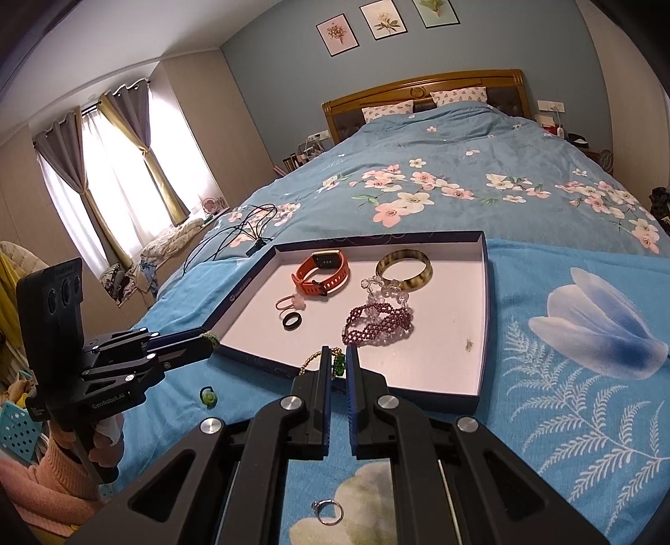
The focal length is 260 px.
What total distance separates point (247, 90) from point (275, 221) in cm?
245.0

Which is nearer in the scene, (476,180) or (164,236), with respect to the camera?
(476,180)

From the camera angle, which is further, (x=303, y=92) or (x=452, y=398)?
(x=303, y=92)

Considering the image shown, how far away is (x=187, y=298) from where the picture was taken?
1.436 feet

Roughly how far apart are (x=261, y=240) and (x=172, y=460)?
0.76m

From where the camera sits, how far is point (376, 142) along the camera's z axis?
135.2cm

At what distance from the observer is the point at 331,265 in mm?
327

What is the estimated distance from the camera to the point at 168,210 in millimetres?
2102

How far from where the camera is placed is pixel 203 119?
6.236ft

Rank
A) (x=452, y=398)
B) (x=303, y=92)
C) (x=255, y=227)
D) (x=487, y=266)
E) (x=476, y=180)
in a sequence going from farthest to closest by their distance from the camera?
1. (x=303, y=92)
2. (x=255, y=227)
3. (x=476, y=180)
4. (x=487, y=266)
5. (x=452, y=398)

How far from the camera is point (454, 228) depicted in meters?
0.42

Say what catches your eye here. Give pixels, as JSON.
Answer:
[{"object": "bangle", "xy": [404, 268]}, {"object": "silver ring", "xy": [328, 512]}, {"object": "tray", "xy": [484, 319]}, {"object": "purple bracelet", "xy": [379, 321]}, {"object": "bed", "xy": [565, 356]}, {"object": "orange watch", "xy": [323, 275]}]

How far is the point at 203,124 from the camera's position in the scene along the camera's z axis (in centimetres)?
192.3

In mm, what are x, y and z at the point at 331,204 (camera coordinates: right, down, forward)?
(-14, -219, 632)

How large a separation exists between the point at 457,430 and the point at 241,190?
283.9cm

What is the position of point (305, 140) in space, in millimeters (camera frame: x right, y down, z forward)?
(-331, -1581, 2372)

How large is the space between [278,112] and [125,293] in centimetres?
230.6

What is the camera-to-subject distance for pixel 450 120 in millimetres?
1287
